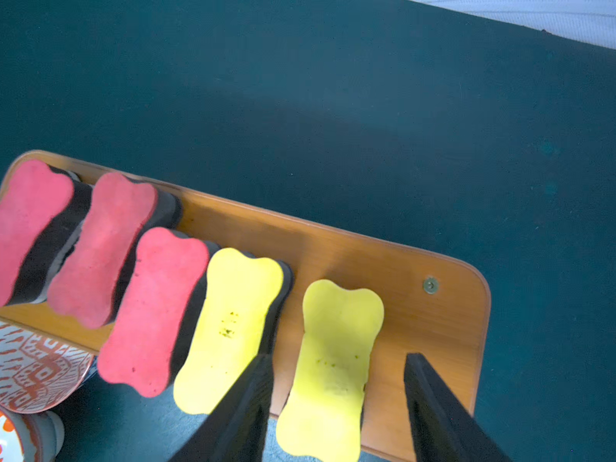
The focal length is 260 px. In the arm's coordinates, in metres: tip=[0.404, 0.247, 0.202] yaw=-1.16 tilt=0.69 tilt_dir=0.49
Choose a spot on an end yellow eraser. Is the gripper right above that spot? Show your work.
End yellow eraser: at (334, 332)
Going straight down, the gripper lands at: (342, 362)
Gap right in the picture ≈ -0.004 m
Gap up in the picture ≈ 0.011 m
Picture right, in the arm's axes = (cos(yaw), sin(yaw)) = (cos(-1.16), sin(-1.16)) = (0.399, -0.917)
Picture up, in the arm's axes = (-sin(yaw), cos(yaw)) = (0.917, 0.399)
Move = gap right × picture right + gap up × picture up = -0.004 × (0.399, -0.917) + 0.011 × (0.917, 0.399) = (0.008, 0.008) m
New position = tip + move = (0.404, 0.247) + (0.008, 0.008) = (0.412, 0.255) m
Length of the move = √(0.008² + 0.008²) = 0.011 m
Lined up (within 0.02 m)? 0.011 < 0.02, so yes
